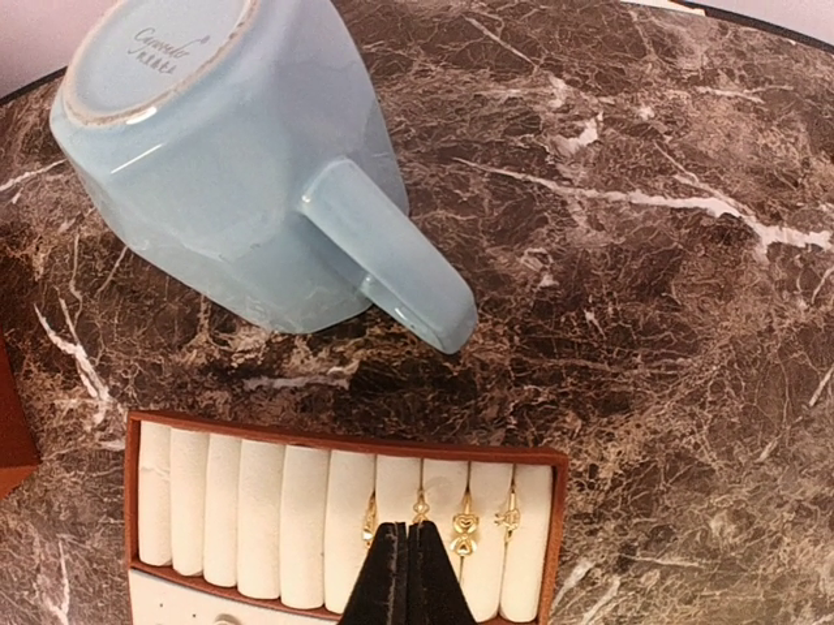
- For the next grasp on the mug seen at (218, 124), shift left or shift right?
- Left
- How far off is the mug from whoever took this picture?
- 65 mm
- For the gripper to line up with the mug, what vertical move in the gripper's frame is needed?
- Up: 87 mm
